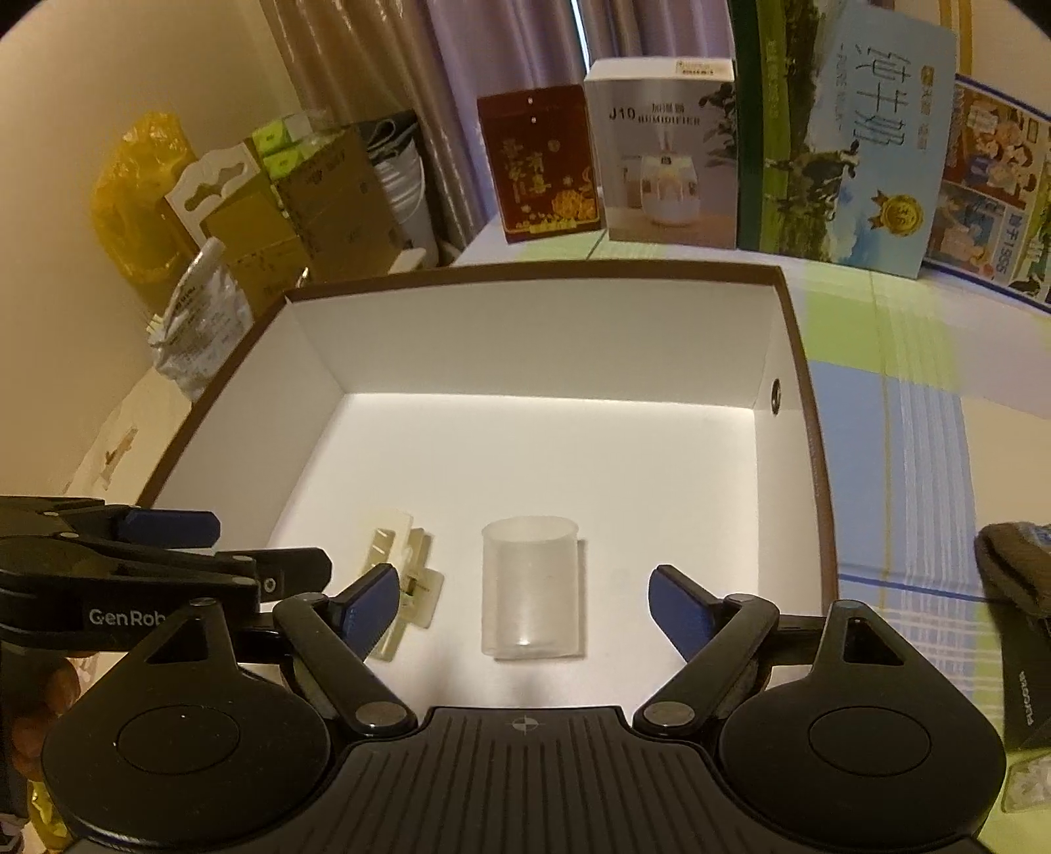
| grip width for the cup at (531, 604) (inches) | 2.2 |
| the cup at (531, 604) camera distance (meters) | 0.253 |
